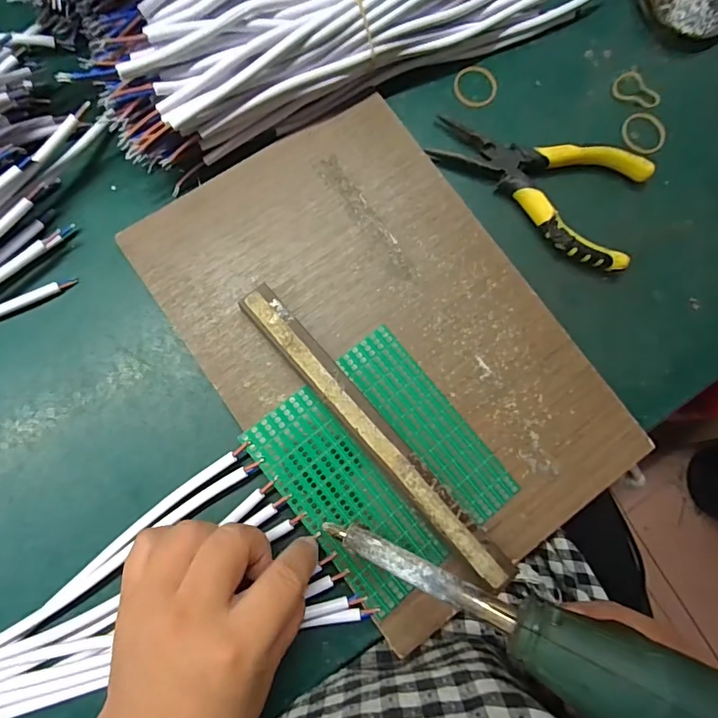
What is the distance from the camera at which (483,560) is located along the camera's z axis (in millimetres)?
253

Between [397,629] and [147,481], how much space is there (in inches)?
6.48

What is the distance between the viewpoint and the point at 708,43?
1.147 ft

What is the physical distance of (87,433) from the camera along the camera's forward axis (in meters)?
0.261

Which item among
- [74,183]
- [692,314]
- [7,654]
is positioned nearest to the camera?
[7,654]

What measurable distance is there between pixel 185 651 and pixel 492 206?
0.309m

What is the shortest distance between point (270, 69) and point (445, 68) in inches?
5.23

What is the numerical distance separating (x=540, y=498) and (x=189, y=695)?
0.209 meters

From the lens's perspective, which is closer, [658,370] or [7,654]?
[7,654]

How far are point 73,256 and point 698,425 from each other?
3.054 ft

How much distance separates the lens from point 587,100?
338 millimetres

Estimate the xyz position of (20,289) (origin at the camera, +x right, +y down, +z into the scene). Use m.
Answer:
(-0.206, -0.042, 0.268)

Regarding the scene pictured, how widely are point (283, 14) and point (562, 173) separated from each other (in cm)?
20.6

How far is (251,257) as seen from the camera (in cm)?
28.6

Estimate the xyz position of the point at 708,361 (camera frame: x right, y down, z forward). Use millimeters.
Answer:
(227, 2, 309)

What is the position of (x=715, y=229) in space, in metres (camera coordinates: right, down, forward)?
(0.245, -0.089, 0.330)

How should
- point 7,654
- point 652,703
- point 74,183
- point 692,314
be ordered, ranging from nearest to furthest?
point 652,703, point 7,654, point 74,183, point 692,314

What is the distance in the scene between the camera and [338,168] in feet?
0.984

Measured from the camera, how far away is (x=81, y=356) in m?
0.271

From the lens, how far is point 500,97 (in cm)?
33.2

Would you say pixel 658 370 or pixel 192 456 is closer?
pixel 192 456

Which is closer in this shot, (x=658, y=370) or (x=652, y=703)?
(x=652, y=703)

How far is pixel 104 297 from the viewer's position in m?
0.276
